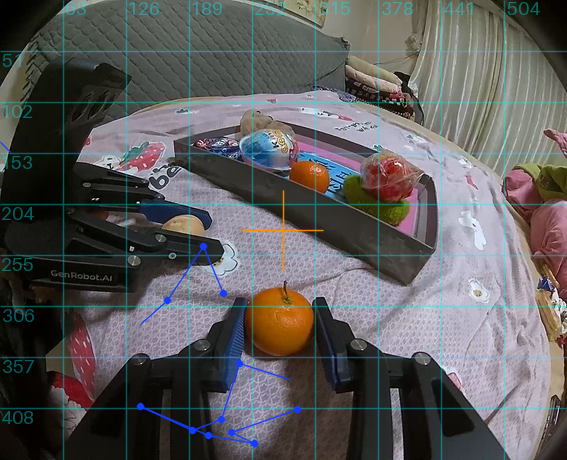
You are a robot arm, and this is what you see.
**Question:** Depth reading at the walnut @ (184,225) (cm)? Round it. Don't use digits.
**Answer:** fourteen centimetres

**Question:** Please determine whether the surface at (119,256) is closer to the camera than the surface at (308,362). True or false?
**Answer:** true

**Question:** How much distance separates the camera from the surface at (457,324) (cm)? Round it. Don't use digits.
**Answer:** twelve centimetres

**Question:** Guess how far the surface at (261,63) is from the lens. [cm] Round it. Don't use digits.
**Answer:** eighty centimetres

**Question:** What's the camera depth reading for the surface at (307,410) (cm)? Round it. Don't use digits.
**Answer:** eight centimetres

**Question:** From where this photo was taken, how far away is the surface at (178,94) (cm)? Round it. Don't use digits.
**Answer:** sixty-one centimetres

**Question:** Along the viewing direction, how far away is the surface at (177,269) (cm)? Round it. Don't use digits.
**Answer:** fourteen centimetres

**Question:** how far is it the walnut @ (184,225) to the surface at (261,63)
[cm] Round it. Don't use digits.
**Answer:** one hundred twelve centimetres

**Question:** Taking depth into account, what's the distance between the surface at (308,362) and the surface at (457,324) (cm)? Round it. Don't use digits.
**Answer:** thirteen centimetres

